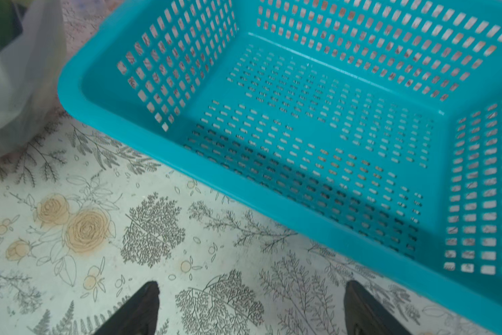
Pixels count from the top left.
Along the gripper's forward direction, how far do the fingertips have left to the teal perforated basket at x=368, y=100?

9.0 inches

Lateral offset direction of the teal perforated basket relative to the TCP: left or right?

Right

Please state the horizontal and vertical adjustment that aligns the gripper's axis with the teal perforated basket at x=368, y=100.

Right by 6.0 inches / up by 1.1 inches

